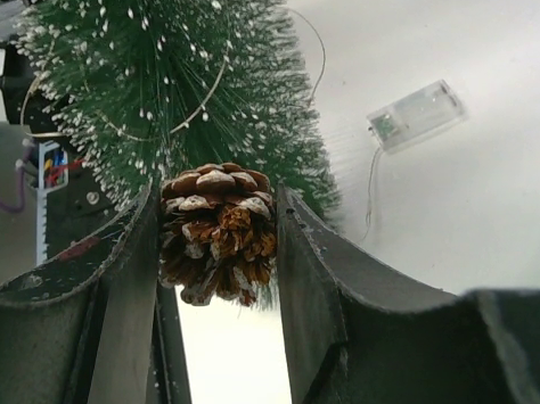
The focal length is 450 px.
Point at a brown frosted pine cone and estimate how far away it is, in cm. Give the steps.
Location: (218, 235)
Edge pixels: (217, 294), (220, 165)
Span in the image = √((220 - 217)² + (294 - 165)²) = 129 px
True span ≈ 3.9 cm
Depth = focal length · true span / span in the image = 450 · 3.9 / 129 = 13.6 cm
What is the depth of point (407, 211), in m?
0.383
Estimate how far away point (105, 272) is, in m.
0.080
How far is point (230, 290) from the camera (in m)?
0.132
